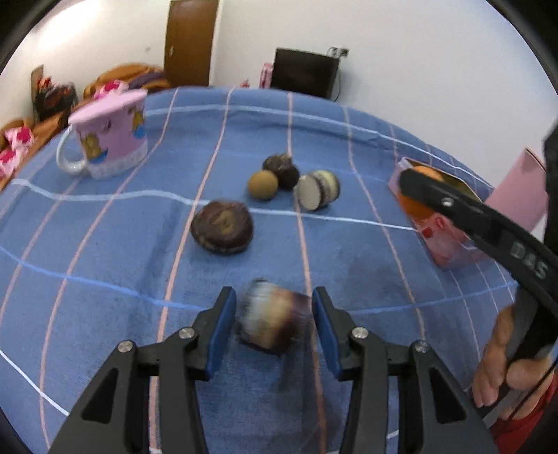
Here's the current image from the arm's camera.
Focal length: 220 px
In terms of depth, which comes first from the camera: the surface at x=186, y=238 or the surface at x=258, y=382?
the surface at x=258, y=382
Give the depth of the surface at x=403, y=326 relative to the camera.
0.13 m
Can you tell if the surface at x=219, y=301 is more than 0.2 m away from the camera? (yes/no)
no
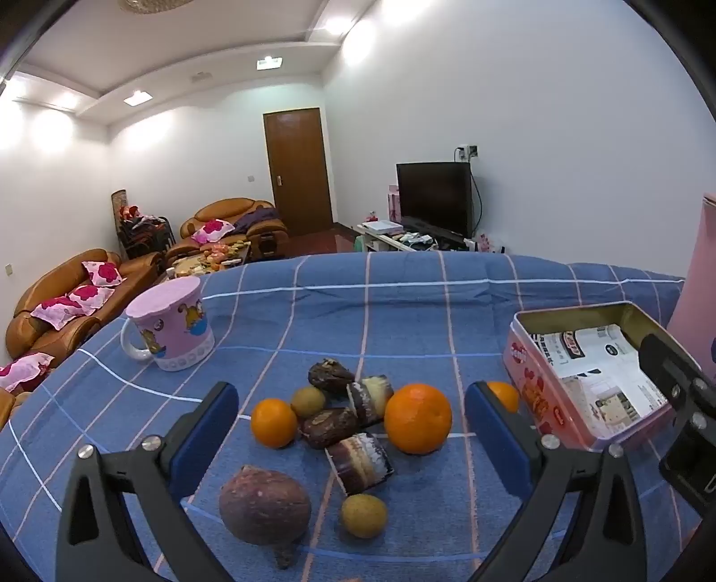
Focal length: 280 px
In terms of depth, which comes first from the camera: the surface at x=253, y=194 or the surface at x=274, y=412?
the surface at x=274, y=412
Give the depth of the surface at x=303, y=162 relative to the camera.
3.85 m
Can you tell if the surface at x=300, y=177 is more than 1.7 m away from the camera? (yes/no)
yes
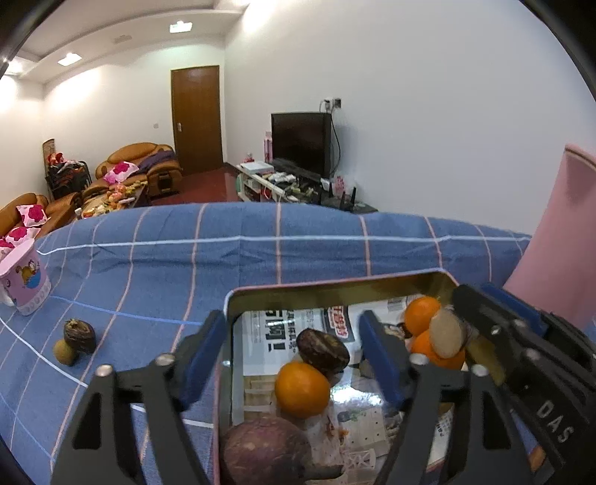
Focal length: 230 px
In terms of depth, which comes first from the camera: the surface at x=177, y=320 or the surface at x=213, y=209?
the surface at x=177, y=320
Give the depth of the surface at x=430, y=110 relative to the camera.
0.76 m
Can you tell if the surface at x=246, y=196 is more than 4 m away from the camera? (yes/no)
no
